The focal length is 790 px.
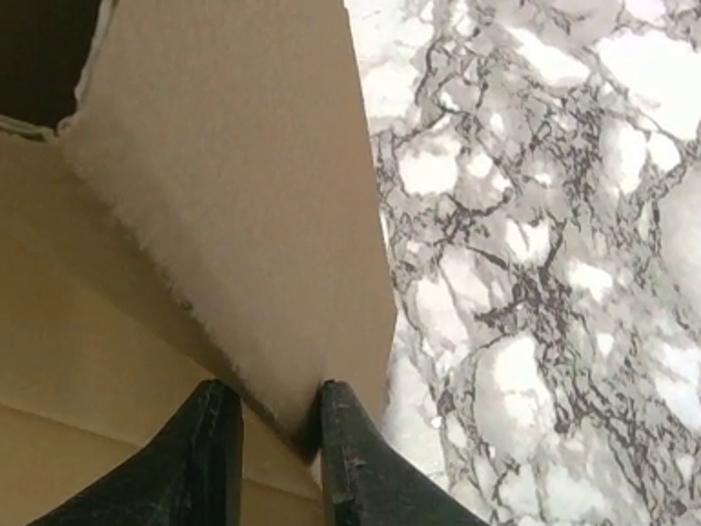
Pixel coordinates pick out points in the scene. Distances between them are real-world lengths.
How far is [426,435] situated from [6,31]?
186 millimetres

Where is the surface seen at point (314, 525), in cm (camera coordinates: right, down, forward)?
(-1.0, 6.9, 20.6)

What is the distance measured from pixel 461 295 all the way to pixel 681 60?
0.14 meters

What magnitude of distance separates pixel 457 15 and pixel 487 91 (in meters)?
0.05

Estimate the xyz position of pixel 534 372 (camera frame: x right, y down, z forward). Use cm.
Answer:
(5.4, 3.3, 23.8)

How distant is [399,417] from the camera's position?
23.3 centimetres

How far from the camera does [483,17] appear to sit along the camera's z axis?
0.33m

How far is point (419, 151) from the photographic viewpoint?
29.2 cm

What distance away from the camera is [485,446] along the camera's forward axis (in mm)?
226

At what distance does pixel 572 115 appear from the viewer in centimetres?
29.6

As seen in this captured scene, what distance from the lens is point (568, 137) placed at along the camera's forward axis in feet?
0.95

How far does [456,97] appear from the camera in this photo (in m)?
0.31

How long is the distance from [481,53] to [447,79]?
0.02 meters

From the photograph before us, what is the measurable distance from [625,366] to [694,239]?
0.178 feet

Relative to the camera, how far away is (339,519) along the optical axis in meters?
0.08

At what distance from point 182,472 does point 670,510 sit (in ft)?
0.53

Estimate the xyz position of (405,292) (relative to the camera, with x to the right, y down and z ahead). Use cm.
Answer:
(1.7, 1.0, 25.8)

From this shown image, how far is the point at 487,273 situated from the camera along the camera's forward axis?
0.850ft
